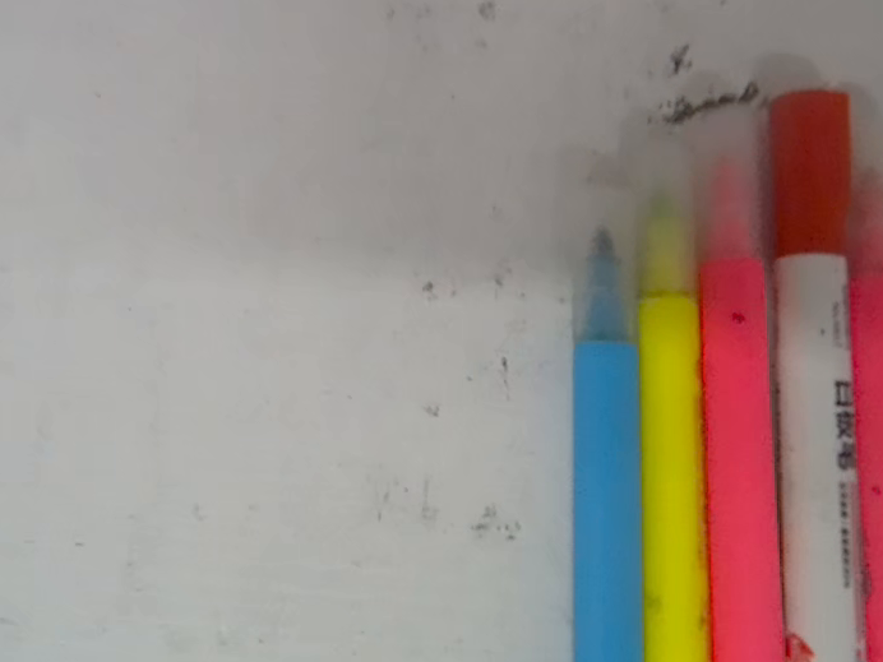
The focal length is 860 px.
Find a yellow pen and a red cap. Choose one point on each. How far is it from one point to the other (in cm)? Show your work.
Yellow pen: at (671, 313), depth ≈ 20.4 cm
Red cap: at (808, 116), depth ≈ 20.6 cm
Offset across the image ≈ 5.5 cm
Depth offset = 20.6 − 20.4 = 0.2 cm
Total distance = √(offset across the image² + depth offset²) = √(5.5² + 0.2²) = 5.5 cm
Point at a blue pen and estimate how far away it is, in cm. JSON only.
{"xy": [604, 350], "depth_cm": 20.2}
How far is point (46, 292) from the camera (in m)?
0.229
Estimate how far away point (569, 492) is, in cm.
21.0
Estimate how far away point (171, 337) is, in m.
0.224
